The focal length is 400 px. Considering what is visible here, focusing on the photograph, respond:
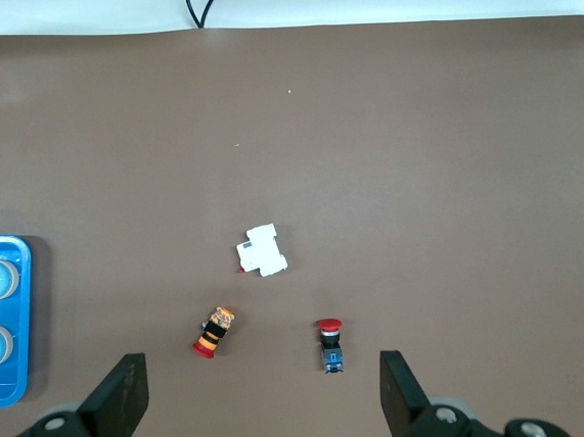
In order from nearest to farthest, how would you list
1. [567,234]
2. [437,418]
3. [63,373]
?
[437,418]
[63,373]
[567,234]

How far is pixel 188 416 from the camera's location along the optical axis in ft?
2.102

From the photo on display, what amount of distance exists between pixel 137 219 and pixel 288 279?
269 millimetres

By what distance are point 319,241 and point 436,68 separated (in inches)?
14.30

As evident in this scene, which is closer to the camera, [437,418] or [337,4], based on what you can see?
[437,418]

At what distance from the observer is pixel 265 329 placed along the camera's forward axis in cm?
65.2

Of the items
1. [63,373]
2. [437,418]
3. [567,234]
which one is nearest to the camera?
[437,418]

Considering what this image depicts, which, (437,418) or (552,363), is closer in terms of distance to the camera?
(437,418)

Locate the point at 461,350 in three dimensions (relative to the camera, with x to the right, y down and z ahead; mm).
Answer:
(285, 222, 663)

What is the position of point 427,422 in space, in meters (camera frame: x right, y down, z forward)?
(0.035, 0.053, 0.103)

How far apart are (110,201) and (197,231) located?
0.152 metres

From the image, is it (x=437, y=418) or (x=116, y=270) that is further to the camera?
(x=116, y=270)

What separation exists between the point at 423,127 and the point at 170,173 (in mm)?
437

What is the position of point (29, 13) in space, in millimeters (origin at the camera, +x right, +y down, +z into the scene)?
(-447, -348, 660)

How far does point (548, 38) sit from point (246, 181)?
0.591 m

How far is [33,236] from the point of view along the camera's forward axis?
0.642m

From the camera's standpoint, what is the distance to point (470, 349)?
2.179 feet

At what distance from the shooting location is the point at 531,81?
690 millimetres

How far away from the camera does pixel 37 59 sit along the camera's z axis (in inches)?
25.85

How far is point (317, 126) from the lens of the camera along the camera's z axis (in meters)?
0.670

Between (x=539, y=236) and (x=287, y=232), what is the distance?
433mm

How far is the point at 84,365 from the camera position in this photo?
637mm

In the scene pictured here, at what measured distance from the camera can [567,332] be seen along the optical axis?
672 millimetres
